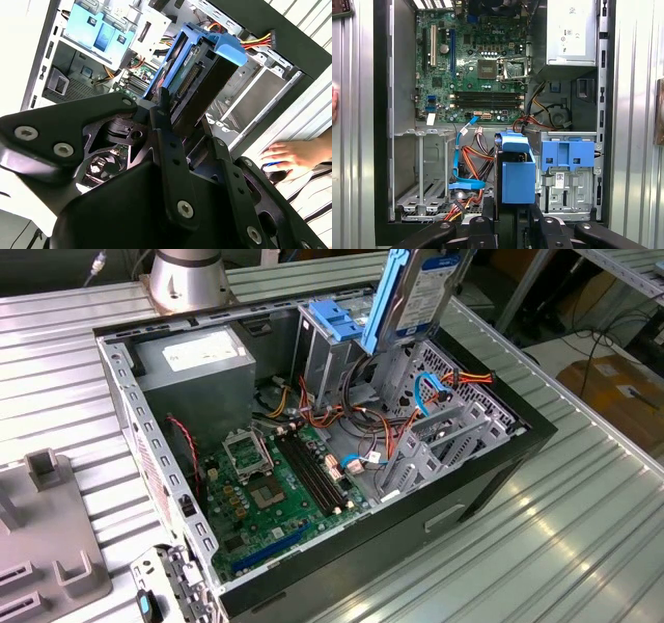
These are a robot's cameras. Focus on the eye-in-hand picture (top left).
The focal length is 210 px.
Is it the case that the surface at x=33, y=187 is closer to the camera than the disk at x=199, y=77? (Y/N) Y
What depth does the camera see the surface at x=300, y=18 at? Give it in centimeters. Roughly 41.2 cm.
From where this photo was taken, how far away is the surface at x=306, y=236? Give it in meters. 0.085 m or so.
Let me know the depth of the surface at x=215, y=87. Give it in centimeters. Somewhere near 12.2 cm.
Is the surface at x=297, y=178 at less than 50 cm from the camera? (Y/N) N
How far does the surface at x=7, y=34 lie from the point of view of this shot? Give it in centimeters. Close to 43.4 cm.
